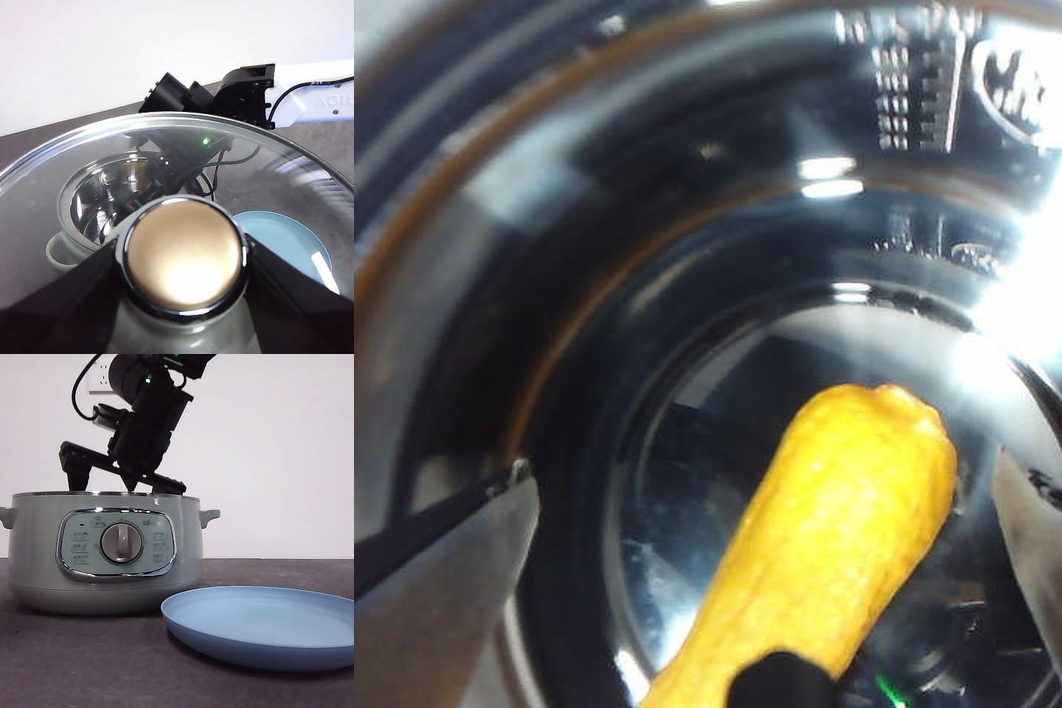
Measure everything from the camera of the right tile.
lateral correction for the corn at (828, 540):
Right
